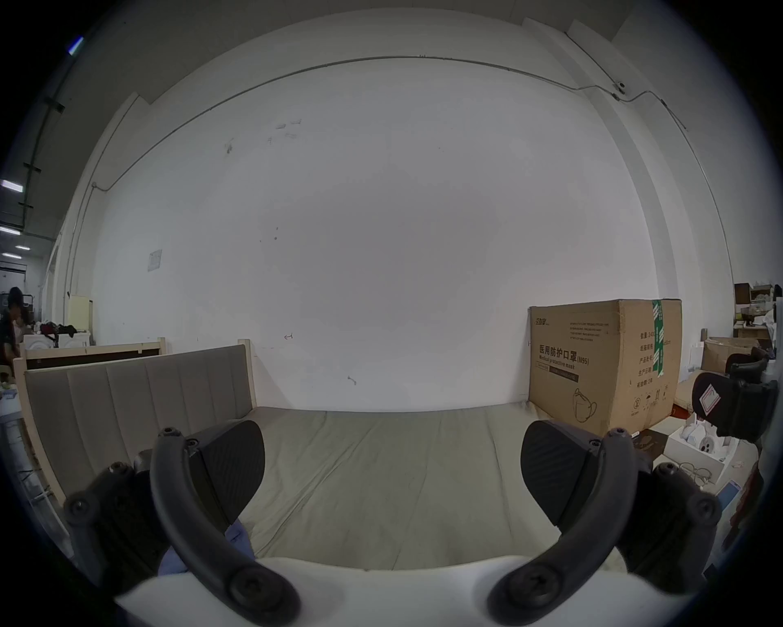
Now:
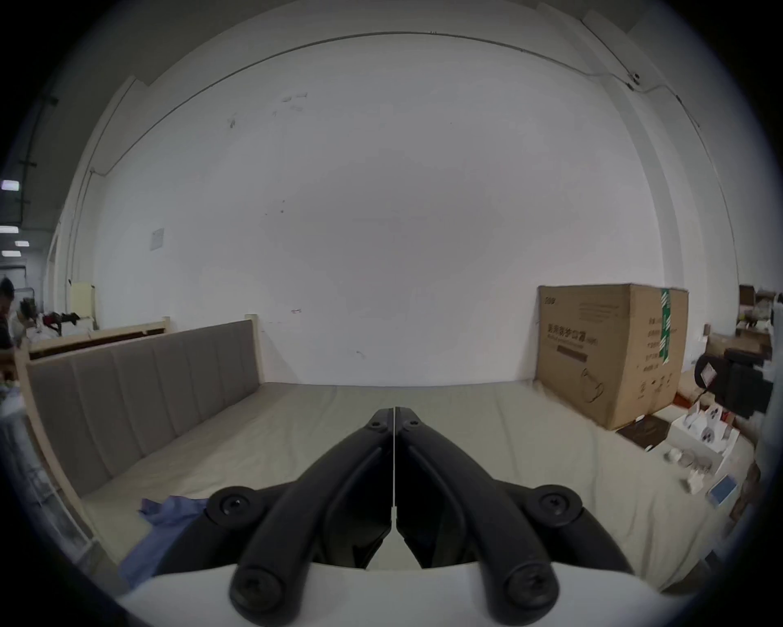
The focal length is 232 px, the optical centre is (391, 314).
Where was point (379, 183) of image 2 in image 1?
[368, 210]
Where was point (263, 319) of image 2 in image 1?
[256, 344]
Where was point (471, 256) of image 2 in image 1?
[460, 280]
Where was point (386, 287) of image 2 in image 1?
[376, 313]
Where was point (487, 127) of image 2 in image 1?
[474, 151]
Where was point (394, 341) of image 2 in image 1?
[384, 367]
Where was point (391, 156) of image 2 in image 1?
[380, 182]
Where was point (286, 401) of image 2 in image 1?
[276, 425]
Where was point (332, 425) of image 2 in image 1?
[320, 450]
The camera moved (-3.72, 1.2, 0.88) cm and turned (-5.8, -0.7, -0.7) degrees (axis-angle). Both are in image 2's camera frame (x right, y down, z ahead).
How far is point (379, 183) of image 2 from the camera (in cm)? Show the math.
In image 1: (368, 210)
Lens distortion: too large to triangulate
Depth ≈ 106.9 cm
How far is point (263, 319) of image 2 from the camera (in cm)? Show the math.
In image 1: (256, 344)
Lens distortion: too large to triangulate
Depth ≈ 115.9 cm
